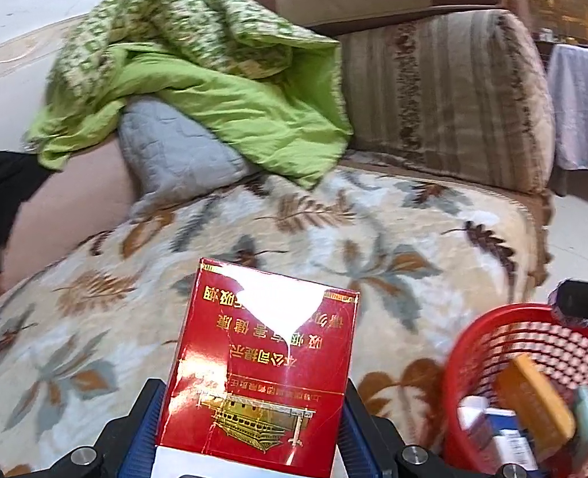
Depth reading at the spot at pixel (366, 174)?
A: 68.4 centimetres B: 37.5 centimetres
Answer: A: 68.4 centimetres
How far into the scene is the spot at pixel (380, 95), counting from the camera?
A: 18.7 centimetres B: 70.5 centimetres C: 9.6 centimetres D: 36.3 centimetres
Answer: B: 70.5 centimetres
which one closer to camera, the spot at pixel (105, 110) or the spot at pixel (398, 14)?
A: the spot at pixel (398, 14) B: the spot at pixel (105, 110)
Answer: A: the spot at pixel (398, 14)
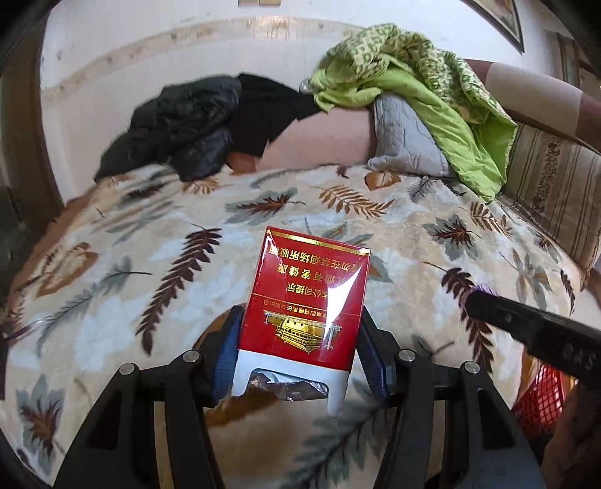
Depth reading at the spot at pixel (266, 381)?
A: 28.1 centimetres B: 9.5 centimetres C: 5.6 centimetres D: 16.4 centimetres
Answer: B: 9.5 centimetres
How far into the scene is the spot at pixel (461, 244), counting from the camera?
A: 34.0 centimetres B: 61.0 centimetres
Answer: A: 34.0 centimetres
which one closer to camera, the spot at pixel (310, 96) or the spot at pixel (113, 299)?
A: the spot at pixel (113, 299) B: the spot at pixel (310, 96)
Answer: A: the spot at pixel (113, 299)
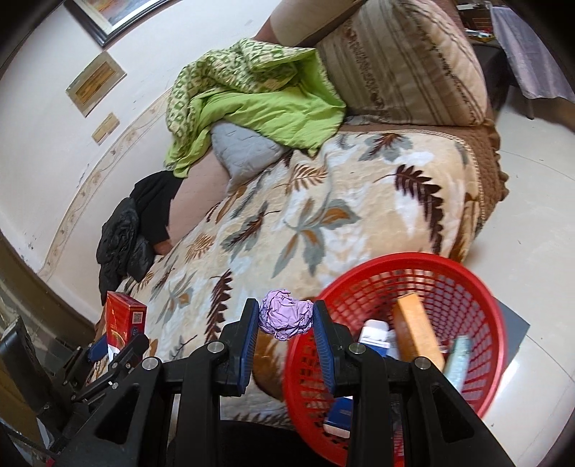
Depth reading at the spot at pixel (160, 139)?
A: 189.5 centimetres B: 91.3 centimetres C: 131.5 centimetres
Answer: B: 91.3 centimetres
How far into the scene is the spot at pixel (275, 211), counting from the camera?
A: 95.5 centimetres B: 47.2 centimetres
Answer: B: 47.2 centimetres
which one closer to camera, the spot at pixel (335, 74) or the spot at pixel (423, 147)?
A: the spot at pixel (335, 74) B: the spot at pixel (423, 147)
Answer: B: the spot at pixel (423, 147)
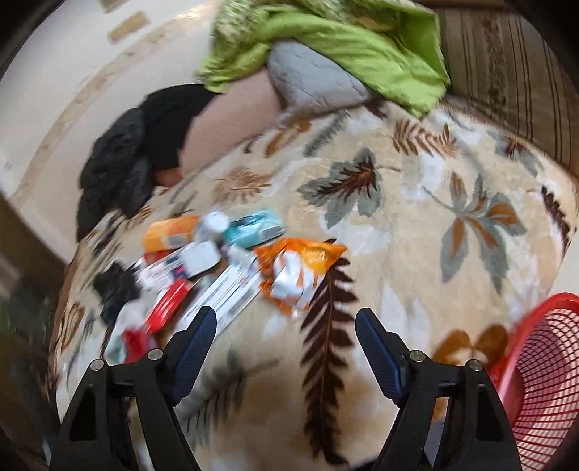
Depth reading at the spot at pixel (198, 352)?
A: 19.8 centimetres B: 8.8 centimetres C: 5.8 centimetres D: 13.2 centimetres
Answer: B: 8.8 centimetres
How far into the scene is the spot at pixel (400, 131), counting from the camera?
A: 33.2 centimetres B: 19.7 centimetres C: 56.0 centimetres D: 11.7 centimetres
Answer: A: 33.2 centimetres
which one closer to camera, the spot at pixel (109, 205) or the spot at pixel (183, 299)?
A: the spot at pixel (109, 205) B: the spot at pixel (183, 299)
Answer: B: the spot at pixel (183, 299)
